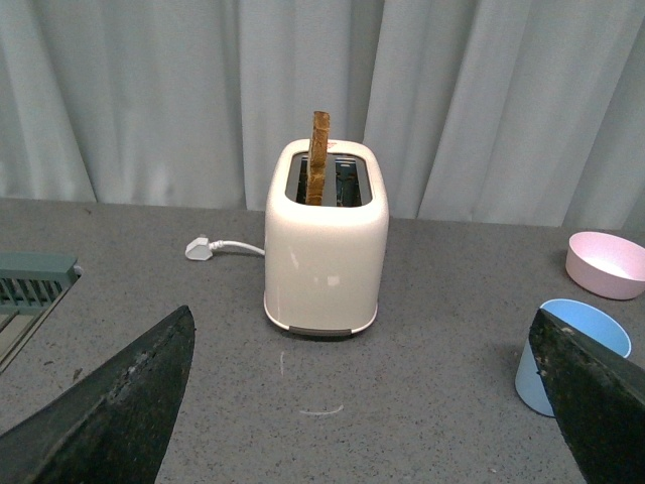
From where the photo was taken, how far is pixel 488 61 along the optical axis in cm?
55.2

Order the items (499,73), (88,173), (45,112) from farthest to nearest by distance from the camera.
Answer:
(88,173), (45,112), (499,73)

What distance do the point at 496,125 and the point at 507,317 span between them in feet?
0.949

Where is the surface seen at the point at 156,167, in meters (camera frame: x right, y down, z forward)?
(-0.279, -0.135, 0.676)

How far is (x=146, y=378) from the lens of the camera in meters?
0.076

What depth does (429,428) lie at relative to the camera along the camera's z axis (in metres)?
0.378

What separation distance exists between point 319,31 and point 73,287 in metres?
0.471

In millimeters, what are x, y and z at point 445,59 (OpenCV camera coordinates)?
(177, -268, 571)

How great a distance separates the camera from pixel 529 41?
0.552 m

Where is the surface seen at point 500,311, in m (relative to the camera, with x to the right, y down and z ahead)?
(0.233, 0.083, 0.523)

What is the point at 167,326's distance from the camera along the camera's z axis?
87mm

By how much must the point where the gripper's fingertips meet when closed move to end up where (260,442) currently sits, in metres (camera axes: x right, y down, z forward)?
(-0.065, 0.155, 0.255)

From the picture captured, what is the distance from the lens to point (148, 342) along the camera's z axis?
82 mm

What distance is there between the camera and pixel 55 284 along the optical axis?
0.541 meters

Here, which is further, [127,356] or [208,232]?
[208,232]

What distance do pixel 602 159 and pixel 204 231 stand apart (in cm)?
66.3

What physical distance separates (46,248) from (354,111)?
50.2 centimetres

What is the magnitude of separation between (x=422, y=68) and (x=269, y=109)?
0.231 metres

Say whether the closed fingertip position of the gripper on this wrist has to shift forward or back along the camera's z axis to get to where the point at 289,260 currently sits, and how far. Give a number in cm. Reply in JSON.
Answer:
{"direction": "forward", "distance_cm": 30.1}

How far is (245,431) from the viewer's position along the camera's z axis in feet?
1.193

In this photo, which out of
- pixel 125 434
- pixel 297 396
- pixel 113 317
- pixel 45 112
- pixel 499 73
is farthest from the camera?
pixel 45 112

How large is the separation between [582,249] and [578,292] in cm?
9.3

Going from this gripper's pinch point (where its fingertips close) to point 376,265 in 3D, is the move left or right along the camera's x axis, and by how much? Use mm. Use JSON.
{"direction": "right", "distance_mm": 46}

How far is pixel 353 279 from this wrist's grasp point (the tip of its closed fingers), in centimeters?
31.1

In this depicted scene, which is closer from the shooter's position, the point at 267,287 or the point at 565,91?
the point at 267,287

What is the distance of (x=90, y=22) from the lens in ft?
1.813
